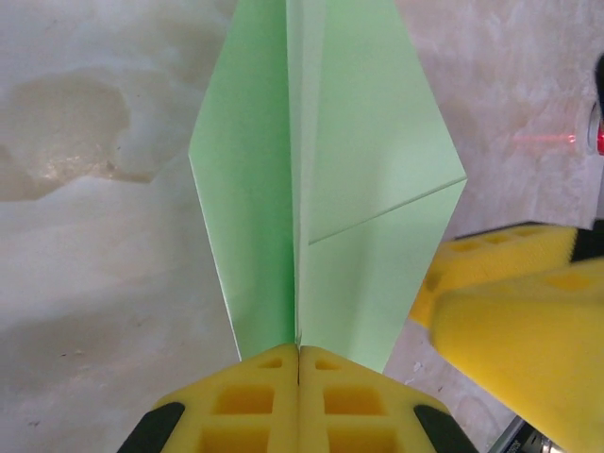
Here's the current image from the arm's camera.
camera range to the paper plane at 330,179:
0.092 meters.
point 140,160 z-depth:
0.099 meters.
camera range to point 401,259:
0.111 meters.
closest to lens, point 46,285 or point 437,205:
Point 46,285.
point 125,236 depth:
0.100 meters.
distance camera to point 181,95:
0.104 meters.
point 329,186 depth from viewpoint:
0.093 meters.
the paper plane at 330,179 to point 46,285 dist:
0.074 meters.
